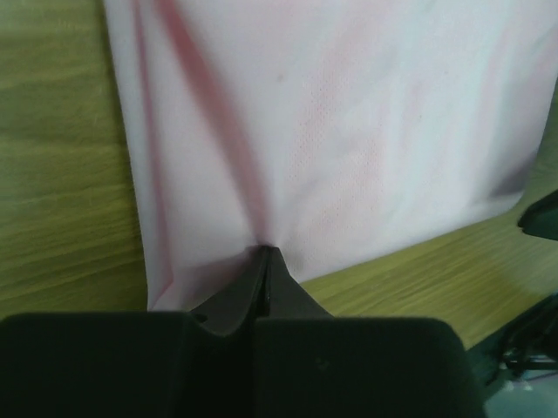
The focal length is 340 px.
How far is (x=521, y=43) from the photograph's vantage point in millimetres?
191

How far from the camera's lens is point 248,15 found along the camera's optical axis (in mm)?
112

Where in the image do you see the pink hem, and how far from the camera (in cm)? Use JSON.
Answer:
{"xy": [331, 148], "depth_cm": 15.1}

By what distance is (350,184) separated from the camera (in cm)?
16.4

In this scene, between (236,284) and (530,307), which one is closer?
(236,284)

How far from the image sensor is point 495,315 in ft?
1.185

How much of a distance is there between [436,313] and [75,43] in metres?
0.293

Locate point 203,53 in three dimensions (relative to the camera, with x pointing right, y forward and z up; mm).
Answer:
(-25, 110, 52)

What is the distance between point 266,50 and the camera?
0.120 metres

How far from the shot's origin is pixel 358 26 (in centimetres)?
13.6

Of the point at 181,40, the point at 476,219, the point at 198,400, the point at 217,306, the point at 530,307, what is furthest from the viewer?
the point at 530,307

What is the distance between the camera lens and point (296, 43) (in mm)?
125

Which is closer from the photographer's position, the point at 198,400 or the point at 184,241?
the point at 198,400

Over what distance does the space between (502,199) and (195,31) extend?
0.237 m

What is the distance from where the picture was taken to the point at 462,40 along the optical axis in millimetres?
169

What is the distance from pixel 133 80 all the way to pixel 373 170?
0.113 metres

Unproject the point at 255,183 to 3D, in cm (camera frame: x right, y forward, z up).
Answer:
(-1.0, 13.8, 1.2)

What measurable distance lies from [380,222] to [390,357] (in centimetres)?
16.0
